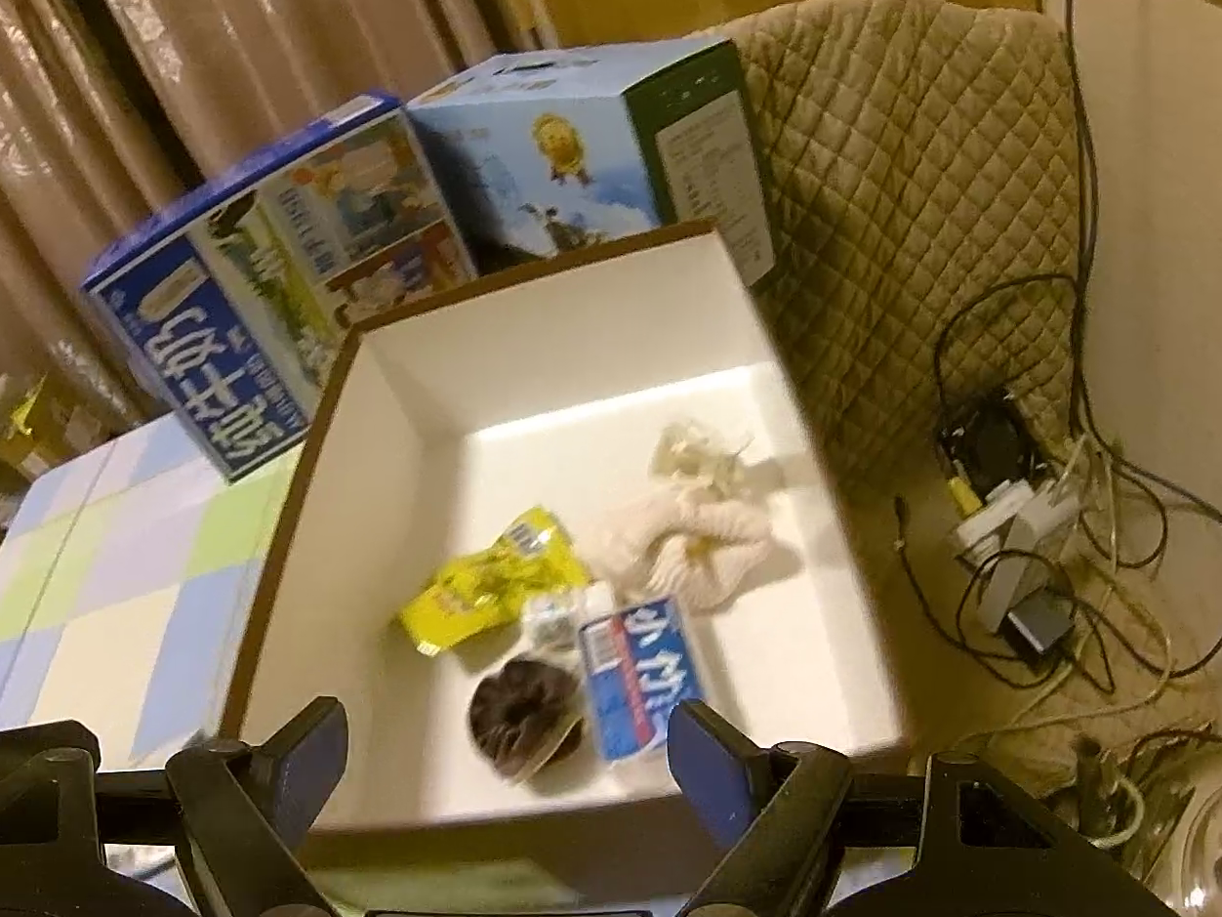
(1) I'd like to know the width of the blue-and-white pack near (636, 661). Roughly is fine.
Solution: 0.05 m
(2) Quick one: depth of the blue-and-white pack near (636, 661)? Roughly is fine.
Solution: 0.33 m
